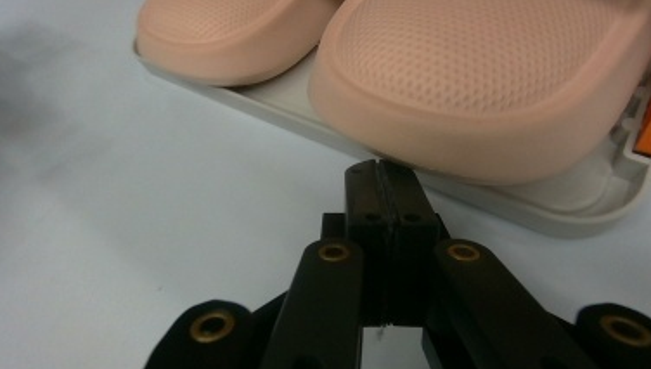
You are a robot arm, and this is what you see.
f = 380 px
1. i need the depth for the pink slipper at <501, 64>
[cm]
10.0 centimeters.
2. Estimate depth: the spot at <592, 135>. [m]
0.101 meters.
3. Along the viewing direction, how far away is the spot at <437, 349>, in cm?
7.1 centimeters.
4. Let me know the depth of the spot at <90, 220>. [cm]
16.5 centimeters.
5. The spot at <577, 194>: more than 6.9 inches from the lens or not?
Nope.
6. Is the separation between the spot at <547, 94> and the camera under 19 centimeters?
Yep.
